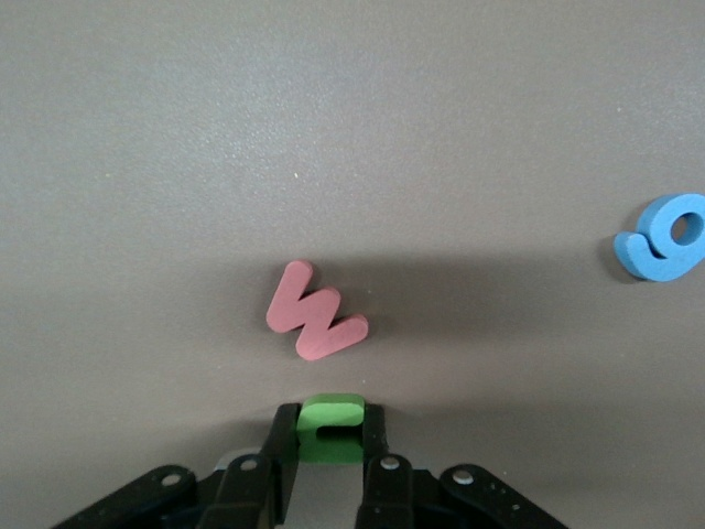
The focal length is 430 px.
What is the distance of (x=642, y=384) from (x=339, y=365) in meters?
0.113

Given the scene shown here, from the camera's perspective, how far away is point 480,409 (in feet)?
0.517

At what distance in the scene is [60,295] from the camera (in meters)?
0.150

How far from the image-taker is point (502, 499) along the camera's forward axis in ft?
0.328

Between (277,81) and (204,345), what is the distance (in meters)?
0.095

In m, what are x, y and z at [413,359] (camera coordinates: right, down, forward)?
(0.021, 0.033, 0.155)

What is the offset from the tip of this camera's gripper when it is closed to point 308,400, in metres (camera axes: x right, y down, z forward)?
(-0.007, -0.015, -0.011)

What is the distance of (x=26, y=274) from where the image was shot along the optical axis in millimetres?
149

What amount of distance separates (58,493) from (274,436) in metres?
0.094

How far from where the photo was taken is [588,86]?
144mm

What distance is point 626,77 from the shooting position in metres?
0.144

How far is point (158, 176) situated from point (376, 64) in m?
0.083

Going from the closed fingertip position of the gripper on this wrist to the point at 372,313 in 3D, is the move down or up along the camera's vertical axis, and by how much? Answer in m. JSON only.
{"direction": "up", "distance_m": 0.046}

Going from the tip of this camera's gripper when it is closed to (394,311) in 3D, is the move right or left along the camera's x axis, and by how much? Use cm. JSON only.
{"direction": "right", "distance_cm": 2.4}

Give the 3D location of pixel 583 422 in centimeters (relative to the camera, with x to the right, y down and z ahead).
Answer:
(8.5, 5.8, 15.9)

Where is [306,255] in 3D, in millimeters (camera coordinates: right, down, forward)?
(-17, -5, 150)

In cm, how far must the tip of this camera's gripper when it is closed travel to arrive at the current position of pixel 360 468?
1.8

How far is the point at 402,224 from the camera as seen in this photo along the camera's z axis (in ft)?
0.488

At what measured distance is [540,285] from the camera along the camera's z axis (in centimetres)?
15.2

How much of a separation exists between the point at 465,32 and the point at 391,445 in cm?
14.8

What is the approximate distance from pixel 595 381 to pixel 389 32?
0.473 feet

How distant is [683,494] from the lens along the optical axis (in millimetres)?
163
